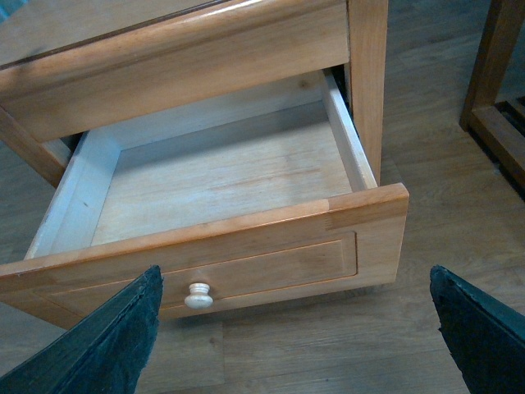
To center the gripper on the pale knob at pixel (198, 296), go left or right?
left

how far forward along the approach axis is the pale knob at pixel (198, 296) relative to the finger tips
0.126 metres

